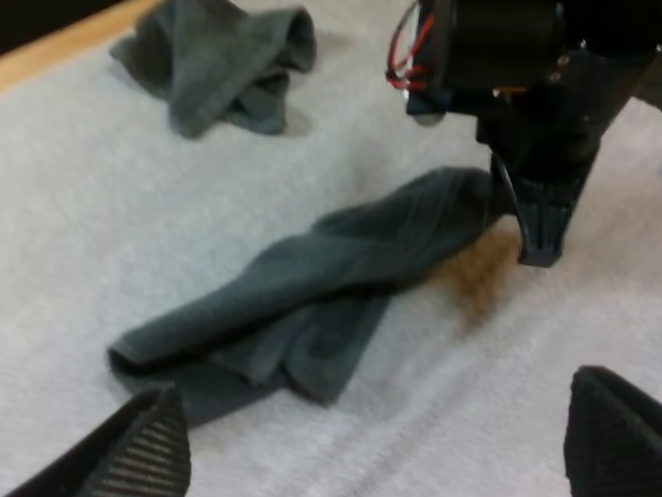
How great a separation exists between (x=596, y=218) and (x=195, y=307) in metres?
0.33

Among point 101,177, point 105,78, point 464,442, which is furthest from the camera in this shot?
point 105,78

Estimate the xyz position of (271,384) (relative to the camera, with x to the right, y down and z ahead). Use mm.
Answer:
(-40, 90, 430)

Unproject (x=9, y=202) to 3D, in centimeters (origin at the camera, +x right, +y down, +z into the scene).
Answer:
(-25.6, -3.7, 52.9)

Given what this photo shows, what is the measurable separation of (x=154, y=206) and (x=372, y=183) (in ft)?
0.59

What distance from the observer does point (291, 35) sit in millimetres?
660

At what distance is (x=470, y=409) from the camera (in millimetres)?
424

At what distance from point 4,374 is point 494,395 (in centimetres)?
32.1

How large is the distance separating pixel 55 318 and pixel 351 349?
206mm

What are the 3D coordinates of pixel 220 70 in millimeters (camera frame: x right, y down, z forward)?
(-102, -164, 610)

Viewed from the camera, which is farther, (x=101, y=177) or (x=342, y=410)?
(x=101, y=177)

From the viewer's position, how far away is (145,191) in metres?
0.54

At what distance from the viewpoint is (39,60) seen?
660 millimetres

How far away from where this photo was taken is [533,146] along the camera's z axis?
352mm

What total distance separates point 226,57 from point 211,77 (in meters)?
0.03

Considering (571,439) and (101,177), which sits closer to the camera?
(571,439)

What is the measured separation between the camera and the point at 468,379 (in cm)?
43.8

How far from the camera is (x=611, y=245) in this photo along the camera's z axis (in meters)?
0.52

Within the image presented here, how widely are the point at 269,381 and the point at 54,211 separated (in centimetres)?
23.1

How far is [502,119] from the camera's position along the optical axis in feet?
1.16

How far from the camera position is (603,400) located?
0.284 ft

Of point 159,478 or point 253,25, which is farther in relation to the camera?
point 253,25

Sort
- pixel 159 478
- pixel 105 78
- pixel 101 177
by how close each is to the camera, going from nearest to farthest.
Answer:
1. pixel 159 478
2. pixel 101 177
3. pixel 105 78
